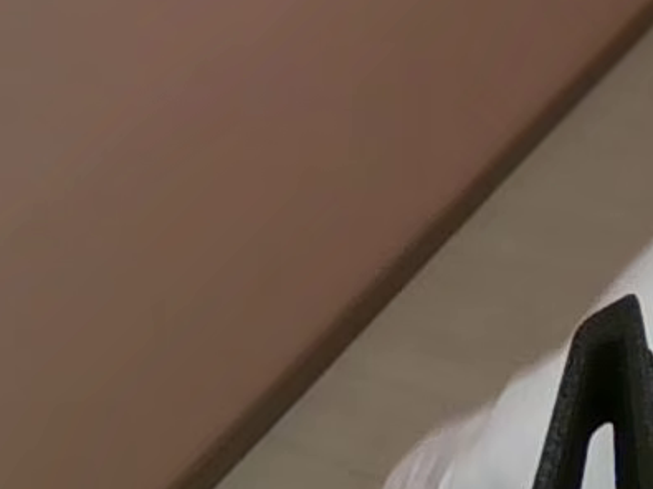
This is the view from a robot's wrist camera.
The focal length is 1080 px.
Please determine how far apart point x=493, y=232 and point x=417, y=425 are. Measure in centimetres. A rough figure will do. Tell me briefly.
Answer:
The distance of point x=493, y=232 from point x=417, y=425 is about 35 cm.
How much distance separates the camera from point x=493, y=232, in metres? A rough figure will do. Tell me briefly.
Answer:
Point x=493, y=232 appears at a camera distance of 1.44 m.
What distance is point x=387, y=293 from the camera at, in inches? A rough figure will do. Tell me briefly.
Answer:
The range from the camera to point x=387, y=293 is 56 in.
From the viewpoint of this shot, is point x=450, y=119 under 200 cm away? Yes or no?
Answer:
Yes
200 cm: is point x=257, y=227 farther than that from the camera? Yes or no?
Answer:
No
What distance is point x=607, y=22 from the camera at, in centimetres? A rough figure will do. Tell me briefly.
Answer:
Relative to the camera, point x=607, y=22 sits at a depth of 179 cm.
